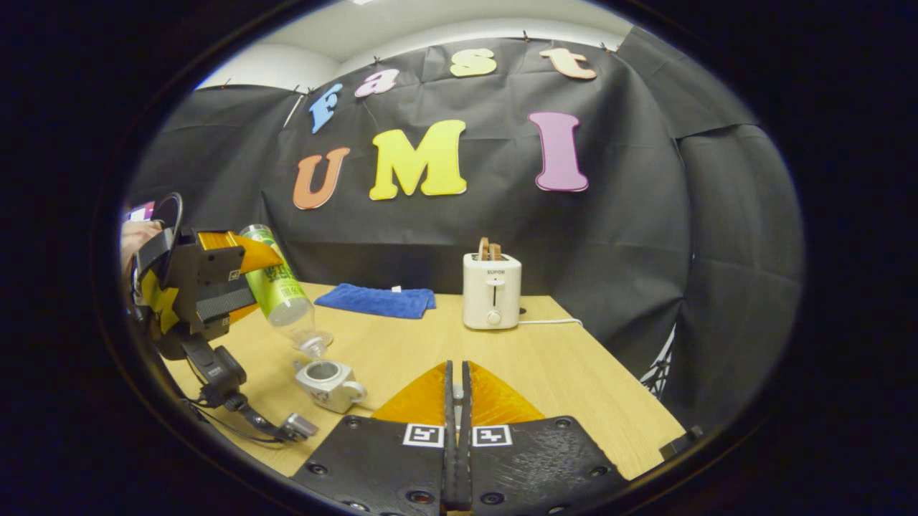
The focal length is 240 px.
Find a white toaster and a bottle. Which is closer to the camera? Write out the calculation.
White toaster: pixel (492, 274), depth ≈ 47.7 cm
Bottle: pixel (288, 309), depth ≈ 19.9 cm
Compare the depths: 19.9 < 47.7
Closer: bottle
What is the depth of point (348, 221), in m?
0.828
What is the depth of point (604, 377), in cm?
28.5
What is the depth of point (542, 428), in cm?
6.6
